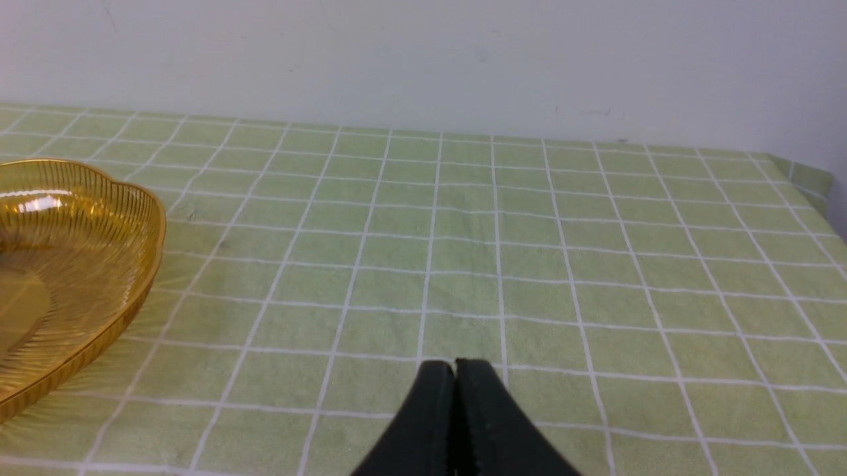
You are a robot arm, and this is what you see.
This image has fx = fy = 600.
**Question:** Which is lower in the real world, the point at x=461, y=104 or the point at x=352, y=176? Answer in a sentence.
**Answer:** The one that's lower is the point at x=352, y=176.

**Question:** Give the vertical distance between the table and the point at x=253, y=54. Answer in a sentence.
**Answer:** The point at x=253, y=54 is 6.1 centimetres above the table.

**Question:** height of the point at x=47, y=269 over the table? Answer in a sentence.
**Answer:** The point at x=47, y=269 is 0.0 centimetres above the table.

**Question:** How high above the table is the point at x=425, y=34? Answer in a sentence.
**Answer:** Measured up from the table, the point at x=425, y=34 is at 8.7 centimetres.

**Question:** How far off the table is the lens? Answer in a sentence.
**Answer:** The lens's height over the table is 23.1 centimetres.

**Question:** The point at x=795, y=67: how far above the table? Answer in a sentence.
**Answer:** Relative to the table, the height of the point at x=795, y=67 is 7.9 centimetres.

